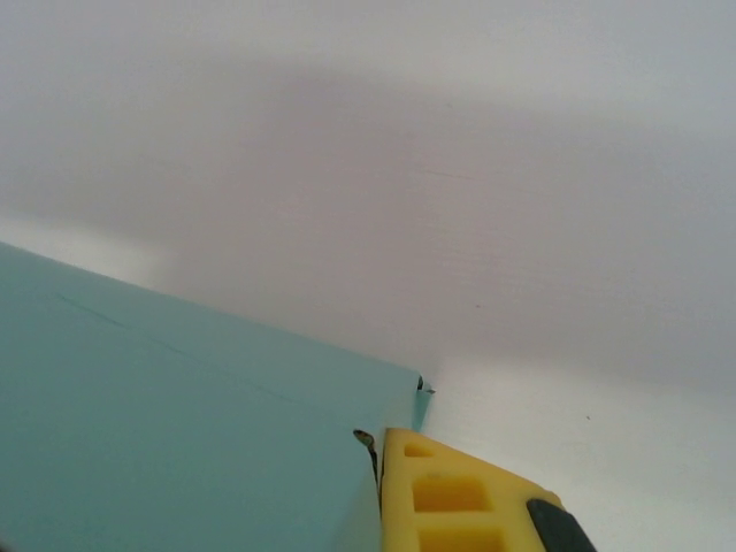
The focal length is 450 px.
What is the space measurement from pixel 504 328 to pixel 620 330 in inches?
1.97

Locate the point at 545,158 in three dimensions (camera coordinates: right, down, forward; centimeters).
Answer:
(8.8, -5.8, 22.3)

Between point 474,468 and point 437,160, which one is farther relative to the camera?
point 437,160

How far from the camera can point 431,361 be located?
0.205 m

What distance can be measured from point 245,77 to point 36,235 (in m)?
0.151

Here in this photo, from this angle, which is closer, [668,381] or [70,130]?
[668,381]

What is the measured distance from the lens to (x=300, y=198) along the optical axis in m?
0.237

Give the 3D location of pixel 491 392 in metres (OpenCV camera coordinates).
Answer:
(0.054, 0.052, 0.198)

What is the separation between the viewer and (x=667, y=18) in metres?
0.234

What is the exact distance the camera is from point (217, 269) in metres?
0.233

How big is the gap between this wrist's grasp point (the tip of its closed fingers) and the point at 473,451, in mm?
115

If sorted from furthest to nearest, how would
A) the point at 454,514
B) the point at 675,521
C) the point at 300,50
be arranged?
the point at 300,50 → the point at 675,521 → the point at 454,514

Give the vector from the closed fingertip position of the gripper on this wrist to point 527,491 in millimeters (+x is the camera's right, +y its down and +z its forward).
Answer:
(23, -3, -27)

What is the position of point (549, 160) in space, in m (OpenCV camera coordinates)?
(0.089, -0.057, 0.223)

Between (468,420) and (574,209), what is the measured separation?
111 millimetres

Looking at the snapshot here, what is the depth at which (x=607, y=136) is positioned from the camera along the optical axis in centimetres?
22.1

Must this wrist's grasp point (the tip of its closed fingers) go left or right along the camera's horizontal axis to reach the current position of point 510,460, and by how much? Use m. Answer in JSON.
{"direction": "right", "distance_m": 0.058}

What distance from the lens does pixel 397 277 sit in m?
0.218

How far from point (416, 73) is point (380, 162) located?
0.190 feet

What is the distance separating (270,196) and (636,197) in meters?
0.182

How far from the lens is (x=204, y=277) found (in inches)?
9.16

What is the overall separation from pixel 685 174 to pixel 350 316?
17.3cm

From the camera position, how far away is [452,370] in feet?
0.665

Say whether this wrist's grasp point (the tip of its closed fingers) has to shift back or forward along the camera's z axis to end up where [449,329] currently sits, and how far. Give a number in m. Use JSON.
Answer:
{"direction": "forward", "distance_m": 0.114}

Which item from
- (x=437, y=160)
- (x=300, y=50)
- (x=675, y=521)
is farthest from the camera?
(x=300, y=50)

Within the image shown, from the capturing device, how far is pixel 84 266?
0.804ft
